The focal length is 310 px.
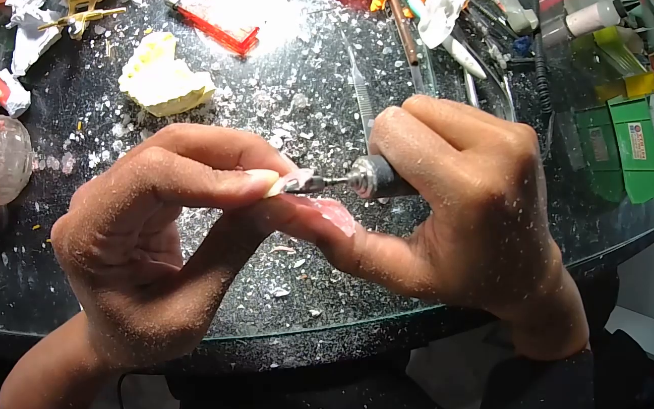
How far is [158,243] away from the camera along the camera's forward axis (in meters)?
0.129

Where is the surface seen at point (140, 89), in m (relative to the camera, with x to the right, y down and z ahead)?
(-0.121, -0.081, 0.170)

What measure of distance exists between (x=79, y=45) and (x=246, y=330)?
0.906 ft

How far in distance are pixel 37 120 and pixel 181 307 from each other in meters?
0.228

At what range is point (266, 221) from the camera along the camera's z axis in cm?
10.7

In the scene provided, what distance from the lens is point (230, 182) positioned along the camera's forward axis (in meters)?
0.094

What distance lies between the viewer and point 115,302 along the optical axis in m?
0.084

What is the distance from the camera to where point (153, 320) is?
9.2cm

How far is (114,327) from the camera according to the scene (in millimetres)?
86

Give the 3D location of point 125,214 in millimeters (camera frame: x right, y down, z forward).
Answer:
(-59, 2, 78)

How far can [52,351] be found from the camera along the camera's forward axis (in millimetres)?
116

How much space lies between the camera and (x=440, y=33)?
0.216 meters

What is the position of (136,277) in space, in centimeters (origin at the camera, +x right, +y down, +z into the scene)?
(-6.8, 2.6, 9.4)

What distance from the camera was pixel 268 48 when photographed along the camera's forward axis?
8.29 inches
